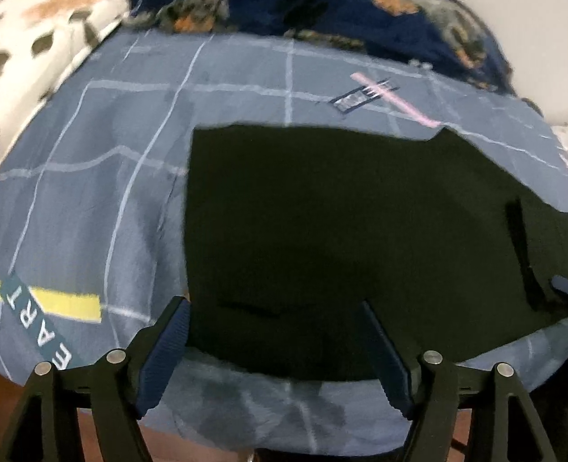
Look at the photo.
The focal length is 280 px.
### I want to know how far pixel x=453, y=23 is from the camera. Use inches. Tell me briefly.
The range from the camera to pixel x=453, y=23 is 12 in.

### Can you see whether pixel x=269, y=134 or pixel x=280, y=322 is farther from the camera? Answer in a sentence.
In terms of distance to the camera, between pixel x=269, y=134 and pixel x=280, y=322 the larger belongs to pixel x=269, y=134.

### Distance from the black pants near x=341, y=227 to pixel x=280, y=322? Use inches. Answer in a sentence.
The estimated distance from the black pants near x=341, y=227 to pixel x=280, y=322 is 3 in.

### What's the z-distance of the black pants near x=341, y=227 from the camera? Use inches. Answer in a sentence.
From the lens, the black pants near x=341, y=227 are about 7 in away.

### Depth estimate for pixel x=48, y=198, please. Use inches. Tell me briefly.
Measured from the camera, pixel x=48, y=198 is 7 in away.

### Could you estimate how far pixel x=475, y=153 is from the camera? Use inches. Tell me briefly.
In camera coordinates, pixel x=475, y=153 has a depth of 10 in.

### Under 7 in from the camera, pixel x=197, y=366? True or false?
True

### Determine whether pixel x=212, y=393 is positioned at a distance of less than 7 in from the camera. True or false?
True

